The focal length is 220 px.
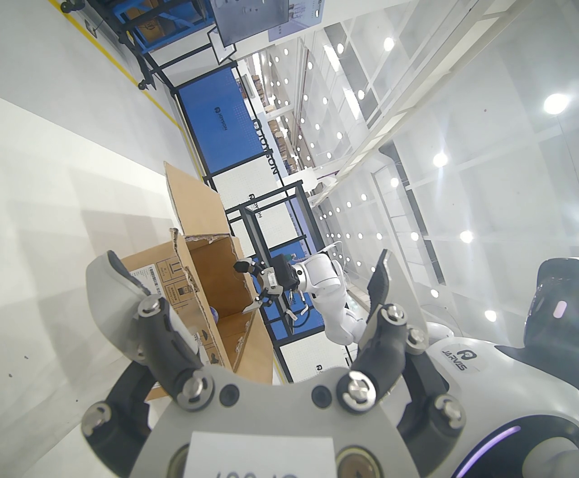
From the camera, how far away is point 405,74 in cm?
358.4

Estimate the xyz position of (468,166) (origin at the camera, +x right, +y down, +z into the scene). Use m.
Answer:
(3.412, -1.355, 3.661)

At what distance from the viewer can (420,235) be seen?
495.6cm

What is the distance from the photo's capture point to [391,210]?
5.37 m

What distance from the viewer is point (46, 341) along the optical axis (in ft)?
0.77

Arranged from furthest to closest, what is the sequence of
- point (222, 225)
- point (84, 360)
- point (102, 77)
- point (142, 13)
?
point (142, 13) > point (102, 77) > point (222, 225) > point (84, 360)

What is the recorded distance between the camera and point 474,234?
393.4 cm

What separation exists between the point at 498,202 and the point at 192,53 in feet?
17.18

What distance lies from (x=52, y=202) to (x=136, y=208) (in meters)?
0.20

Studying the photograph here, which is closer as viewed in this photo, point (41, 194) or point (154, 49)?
point (41, 194)

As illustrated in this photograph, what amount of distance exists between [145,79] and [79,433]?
3.18 metres

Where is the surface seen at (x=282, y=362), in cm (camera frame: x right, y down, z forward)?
(9.0, 185.8, 332.5)

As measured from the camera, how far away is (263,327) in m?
0.61

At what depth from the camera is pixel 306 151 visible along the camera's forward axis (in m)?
5.82

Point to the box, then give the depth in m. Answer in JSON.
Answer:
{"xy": [213, 272], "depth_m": 0.598}

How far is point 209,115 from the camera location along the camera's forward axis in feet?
11.06

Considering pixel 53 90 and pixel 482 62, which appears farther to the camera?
pixel 482 62

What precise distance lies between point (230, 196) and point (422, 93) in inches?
155.63
